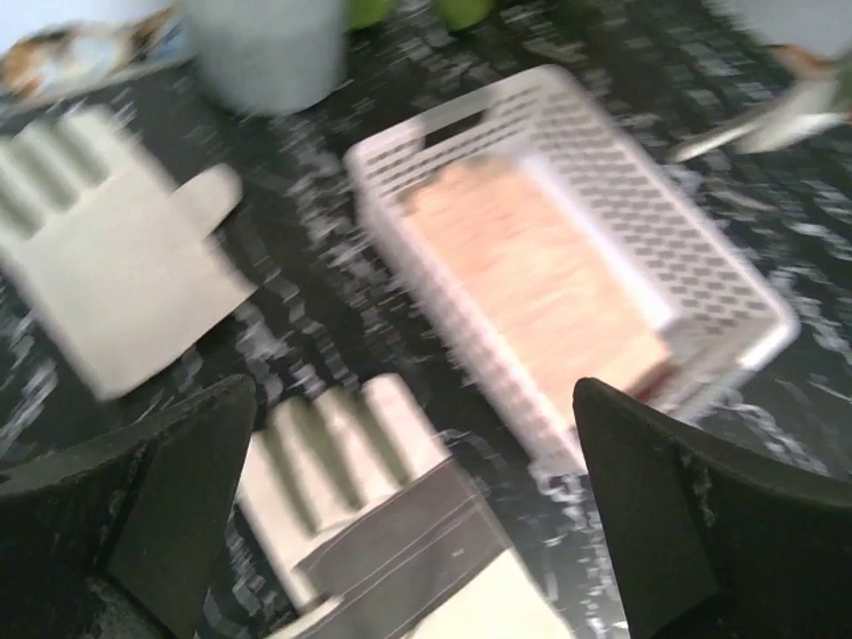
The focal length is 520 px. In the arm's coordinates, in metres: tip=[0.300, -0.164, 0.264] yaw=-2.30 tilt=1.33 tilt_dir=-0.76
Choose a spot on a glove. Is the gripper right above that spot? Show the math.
Glove: at (108, 252)
Going straight down, the gripper lands at: (368, 503)
Gap right in the image ≈ -0.217 m
Gap up in the image ≈ 0.184 m
Image right, in the arm's axes = (cos(yaw), sin(yaw)) = (cos(-2.30), sin(-2.30)) = (-0.666, -0.746)
Image up, in the arm's axes = (-sin(yaw), cos(yaw)) = (0.746, -0.666)
Move = gap right · image right + gap up · image up = -0.217 · (-0.666, -0.746) + 0.184 · (0.746, -0.666) = (0.282, 0.039) m
Goal = tip + move = (0.300, -0.164) + (0.282, 0.039) = (0.582, -0.125) m
Distance to move = √(0.282² + 0.039²) = 0.285 m
Lined up (within 0.02 m)? 0.285 ≥ 0.02, so no
